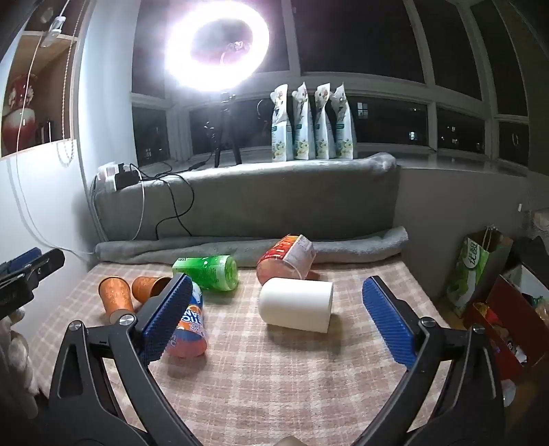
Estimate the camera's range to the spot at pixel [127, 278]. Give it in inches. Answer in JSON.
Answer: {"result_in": 16.0}
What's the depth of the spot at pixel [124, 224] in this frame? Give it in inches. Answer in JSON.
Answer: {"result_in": 19.5}
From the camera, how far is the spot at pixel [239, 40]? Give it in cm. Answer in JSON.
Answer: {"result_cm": 44.1}
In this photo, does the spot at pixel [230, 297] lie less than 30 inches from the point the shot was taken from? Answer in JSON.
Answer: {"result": true}
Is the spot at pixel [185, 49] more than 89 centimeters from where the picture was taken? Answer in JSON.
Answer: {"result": false}
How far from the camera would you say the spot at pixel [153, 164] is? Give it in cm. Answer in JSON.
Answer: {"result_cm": 94.9}
